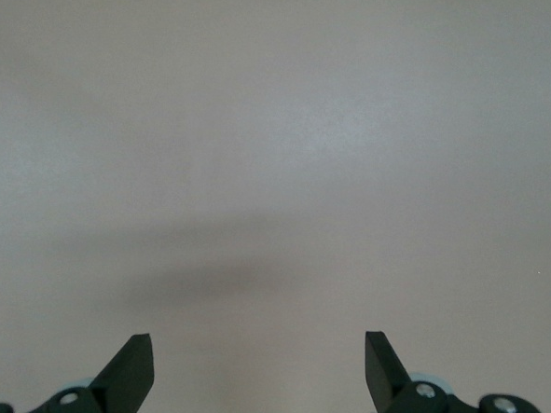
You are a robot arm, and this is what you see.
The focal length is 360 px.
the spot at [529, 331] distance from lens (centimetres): 61
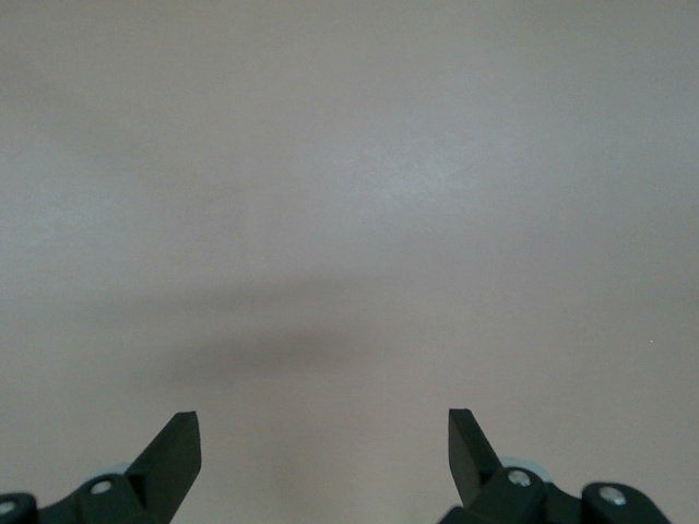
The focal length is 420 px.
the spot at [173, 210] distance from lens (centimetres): 60
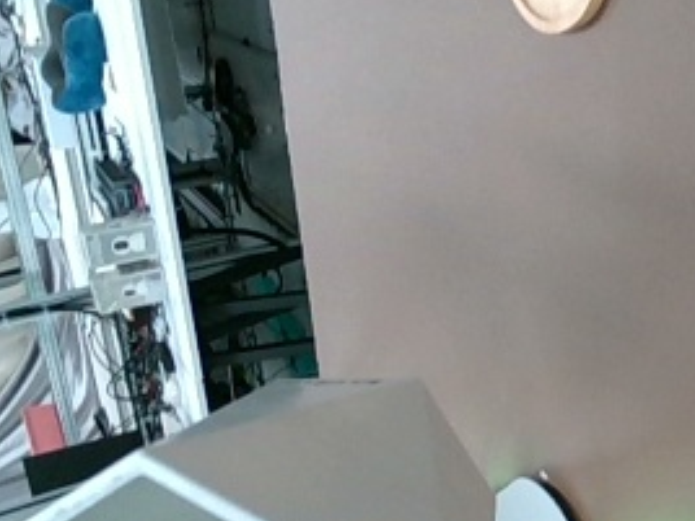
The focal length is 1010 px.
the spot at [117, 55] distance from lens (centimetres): 274
